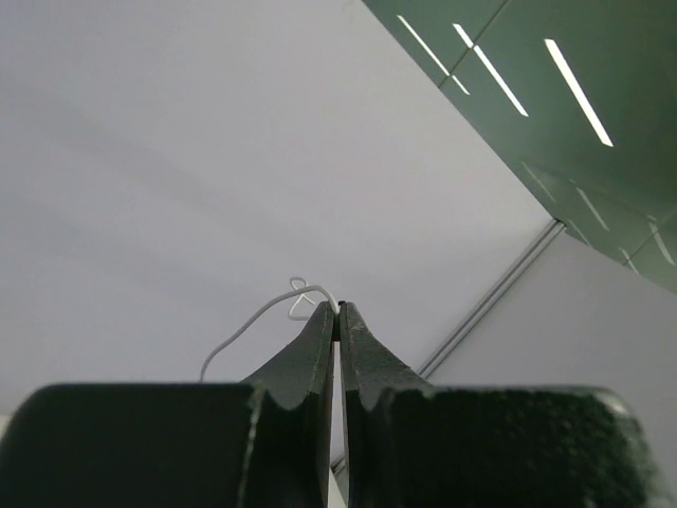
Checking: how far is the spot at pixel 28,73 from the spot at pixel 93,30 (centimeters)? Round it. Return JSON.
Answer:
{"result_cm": 10}
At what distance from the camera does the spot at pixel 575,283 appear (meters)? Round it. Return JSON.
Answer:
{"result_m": 0.97}
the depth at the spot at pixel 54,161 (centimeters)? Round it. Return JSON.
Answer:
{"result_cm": 56}
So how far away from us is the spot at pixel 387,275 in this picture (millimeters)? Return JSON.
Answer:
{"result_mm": 918}
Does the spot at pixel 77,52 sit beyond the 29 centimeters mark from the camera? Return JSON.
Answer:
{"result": true}
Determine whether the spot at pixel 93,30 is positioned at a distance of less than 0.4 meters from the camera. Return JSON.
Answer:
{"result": false}
